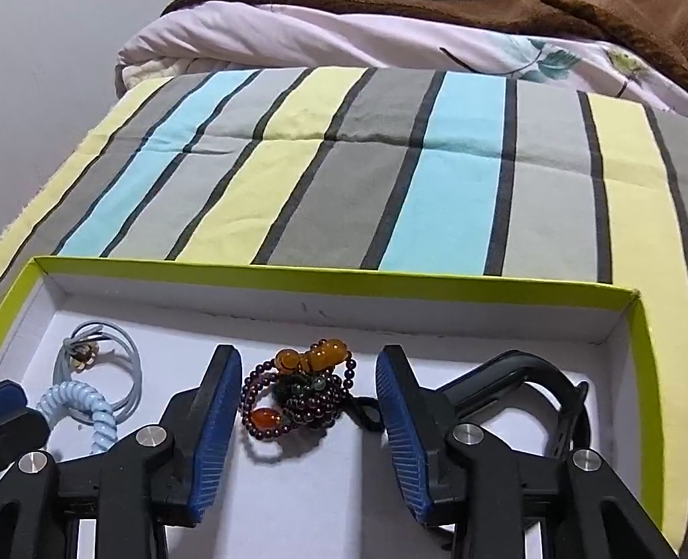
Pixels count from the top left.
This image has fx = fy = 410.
1. please estimate depth for the point at (224, 307)
Reply in plain English.
The point at (224, 307) lies at roughly 16.3 centimeters from the camera.
2. How far is the green-rimmed tray located at (328, 277) from where the picture was taken? Reply in plain English.
The camera is separated from the green-rimmed tray located at (328, 277) by 13.7 centimeters.
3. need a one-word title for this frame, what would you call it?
Bracelets
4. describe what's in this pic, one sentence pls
A black gripper with blue pads is held open over a white box with a green rim holding a dark red beaded bracelet, a light blue coiled band and a black strap, with striped fabric behind it.
5. I want to know how far the point at (264, 278) is from the camera. Reply in plain English.
Relative to the camera, the point at (264, 278) sits at a depth of 14.5 centimeters.
6. depth from camera for the point at (584, 153)
Reply in plain English.
Measured from the camera, the point at (584, 153) is 19.0 centimeters away.
